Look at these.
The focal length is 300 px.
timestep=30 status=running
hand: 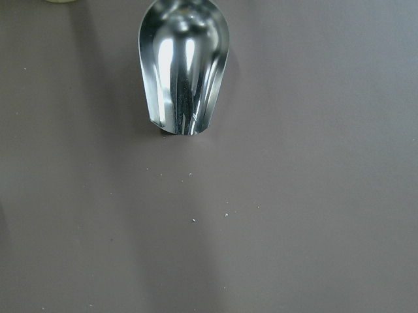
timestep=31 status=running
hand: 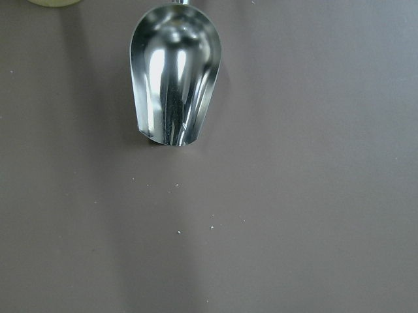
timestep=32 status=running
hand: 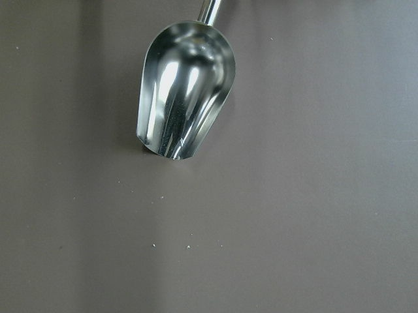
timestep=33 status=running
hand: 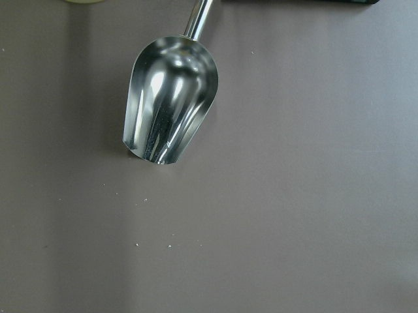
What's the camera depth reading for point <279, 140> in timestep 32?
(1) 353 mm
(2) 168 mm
1
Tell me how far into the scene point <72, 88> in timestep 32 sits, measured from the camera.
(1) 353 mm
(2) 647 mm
1
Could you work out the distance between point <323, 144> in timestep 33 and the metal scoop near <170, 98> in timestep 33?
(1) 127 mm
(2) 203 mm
2
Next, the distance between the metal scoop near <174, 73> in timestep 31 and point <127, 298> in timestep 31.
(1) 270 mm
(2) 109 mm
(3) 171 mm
1
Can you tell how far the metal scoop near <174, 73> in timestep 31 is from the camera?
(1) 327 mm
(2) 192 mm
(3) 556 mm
1
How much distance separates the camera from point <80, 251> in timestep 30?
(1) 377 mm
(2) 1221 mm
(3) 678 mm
1
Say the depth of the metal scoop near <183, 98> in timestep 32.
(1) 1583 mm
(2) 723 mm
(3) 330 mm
3
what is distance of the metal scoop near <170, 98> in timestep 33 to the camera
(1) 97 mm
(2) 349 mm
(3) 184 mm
2
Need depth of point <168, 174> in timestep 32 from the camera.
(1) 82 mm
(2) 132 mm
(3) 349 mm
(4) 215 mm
3
